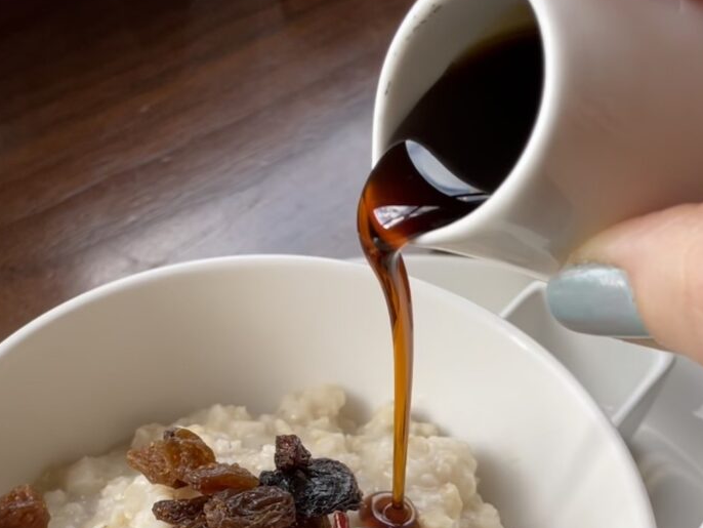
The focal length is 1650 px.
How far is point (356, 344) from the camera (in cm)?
33.4
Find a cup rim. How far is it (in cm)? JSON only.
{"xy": [548, 91], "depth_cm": 23.0}
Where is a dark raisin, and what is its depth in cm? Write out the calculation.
Location: (318, 487)
Endpoints: (259, 478), (361, 493)
Span in pixels = sqrt((361 - 259)^2 + (493 - 478)^2) = 103 px
Real span ≈ 1.8 cm
Distance from the camera = focal length * real span / span in pixels = 1650 * 1.8 / 103 = 28.8 cm
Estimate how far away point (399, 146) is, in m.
0.271
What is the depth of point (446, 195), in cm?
26.5
